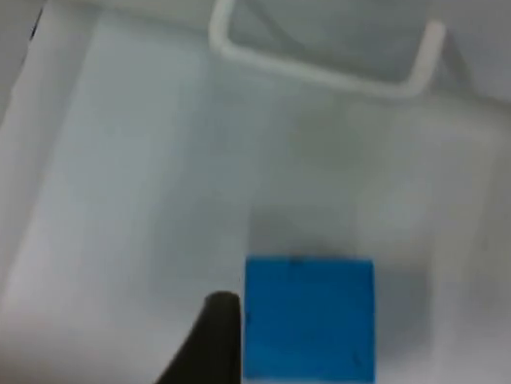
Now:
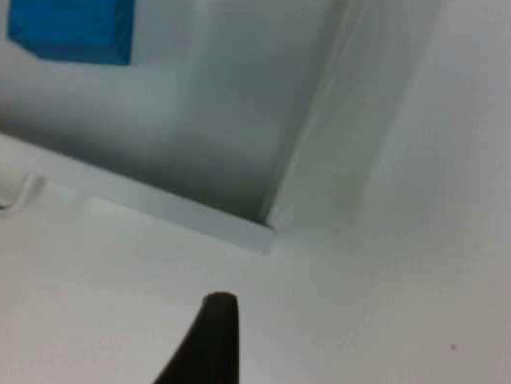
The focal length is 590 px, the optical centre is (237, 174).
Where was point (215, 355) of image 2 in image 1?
on the gripper
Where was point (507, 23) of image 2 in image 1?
out of view
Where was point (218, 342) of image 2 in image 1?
on the gripper
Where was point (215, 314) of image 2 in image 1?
on the gripper
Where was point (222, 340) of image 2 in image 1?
on the gripper
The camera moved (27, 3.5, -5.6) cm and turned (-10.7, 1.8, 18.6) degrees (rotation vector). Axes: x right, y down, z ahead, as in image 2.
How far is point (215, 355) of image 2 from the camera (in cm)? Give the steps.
Same point in image 1: it moves with the camera, so can't triangulate
Depth ~ 8.7 cm
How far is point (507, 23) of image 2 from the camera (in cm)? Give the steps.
Same point in image 1: out of view, so can't triangulate
Depth ~ 30.0 cm
